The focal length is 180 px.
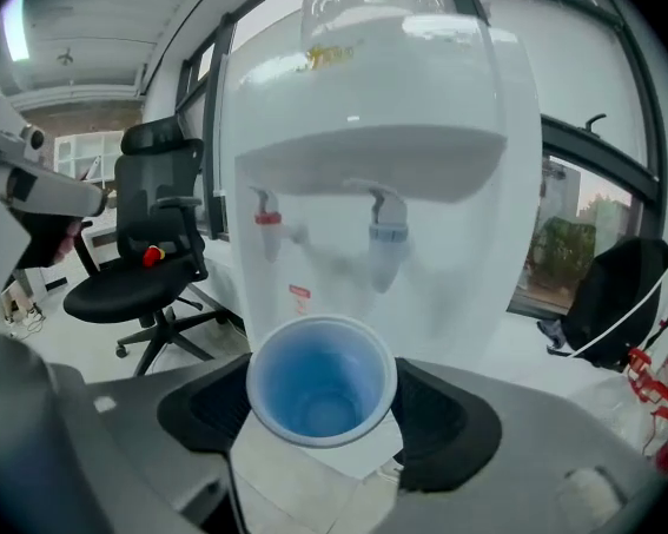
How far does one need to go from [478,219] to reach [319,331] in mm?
128

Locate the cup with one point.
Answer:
(322,383)

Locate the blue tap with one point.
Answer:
[387,243]

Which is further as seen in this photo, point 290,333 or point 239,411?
point 290,333

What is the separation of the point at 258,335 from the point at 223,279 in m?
0.762

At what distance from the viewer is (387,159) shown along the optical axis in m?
0.121

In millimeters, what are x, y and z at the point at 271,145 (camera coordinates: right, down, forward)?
(-55, -110, 138)

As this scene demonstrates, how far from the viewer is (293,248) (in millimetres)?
201

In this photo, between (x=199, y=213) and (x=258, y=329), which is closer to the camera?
(x=258, y=329)

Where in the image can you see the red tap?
(266, 230)

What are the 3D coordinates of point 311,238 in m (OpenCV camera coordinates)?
(-0.024, -0.030, 0.187)

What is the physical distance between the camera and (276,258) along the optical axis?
0.717 feet

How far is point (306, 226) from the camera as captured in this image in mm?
186

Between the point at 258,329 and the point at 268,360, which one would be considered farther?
the point at 258,329

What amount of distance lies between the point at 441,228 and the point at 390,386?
0.371 feet

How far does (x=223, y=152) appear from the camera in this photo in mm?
1093

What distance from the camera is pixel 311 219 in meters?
0.180

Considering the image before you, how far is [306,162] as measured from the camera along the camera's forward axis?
0.499ft

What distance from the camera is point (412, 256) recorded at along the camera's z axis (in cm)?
14.1

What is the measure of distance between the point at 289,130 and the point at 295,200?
7.1cm
